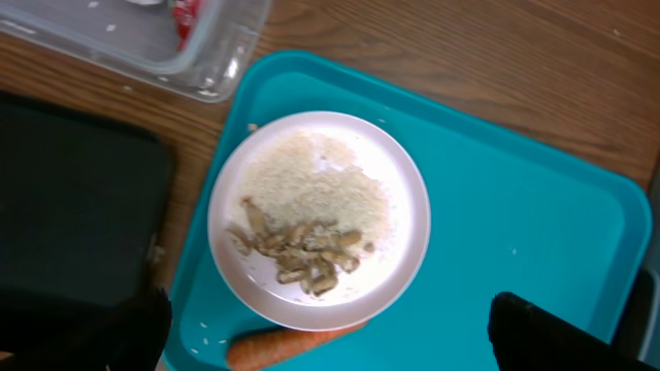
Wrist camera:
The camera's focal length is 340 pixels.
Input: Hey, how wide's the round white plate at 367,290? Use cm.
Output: 18.9 cm
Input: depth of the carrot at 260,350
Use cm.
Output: 28.5 cm
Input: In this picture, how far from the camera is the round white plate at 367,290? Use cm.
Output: 30.6 cm
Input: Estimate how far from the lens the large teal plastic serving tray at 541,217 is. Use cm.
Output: 32.6 cm
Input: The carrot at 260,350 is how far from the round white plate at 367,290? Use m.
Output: 0.106 m
